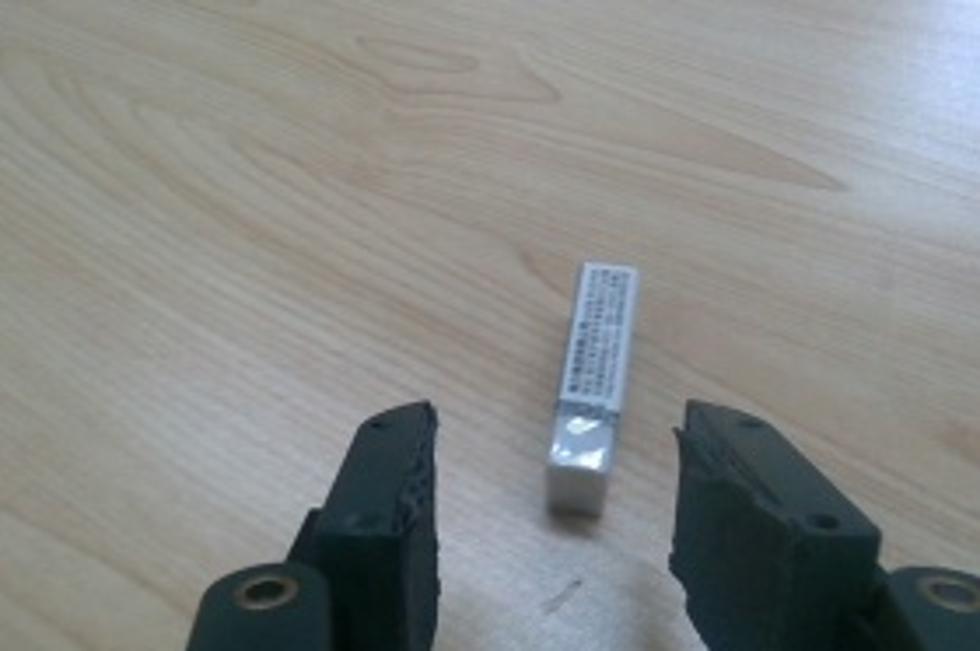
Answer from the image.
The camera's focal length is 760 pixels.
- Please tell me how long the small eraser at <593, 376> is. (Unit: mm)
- It's 46 mm long.
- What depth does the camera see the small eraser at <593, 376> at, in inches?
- Roughly 5.1 in.
